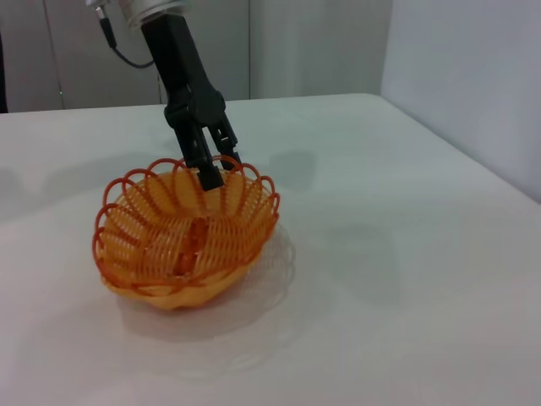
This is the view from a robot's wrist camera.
1. How far does the spot at 174,313 sit from the wall located at 465,77? A rough figure will do. It may not be in the frame, in which case answer "NOT_FOUND".
Approx. 481 millimetres.
2. What's the range from the camera to the spot at 35,249? A rough figure will do.
Approx. 431 millimetres.
